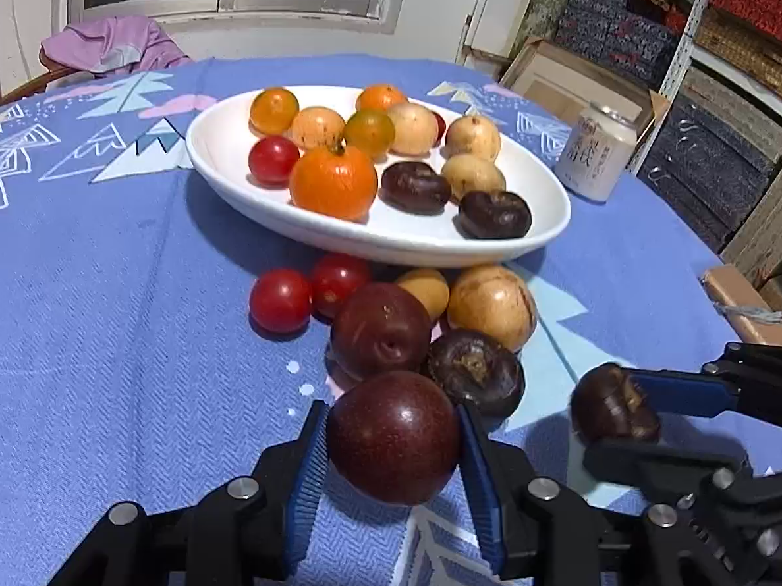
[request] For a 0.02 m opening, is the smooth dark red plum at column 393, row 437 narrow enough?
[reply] nope
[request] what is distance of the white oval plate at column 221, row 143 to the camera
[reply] 23.4 cm
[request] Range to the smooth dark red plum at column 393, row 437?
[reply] 10.0 cm
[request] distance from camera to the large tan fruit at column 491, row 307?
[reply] 17.3 cm
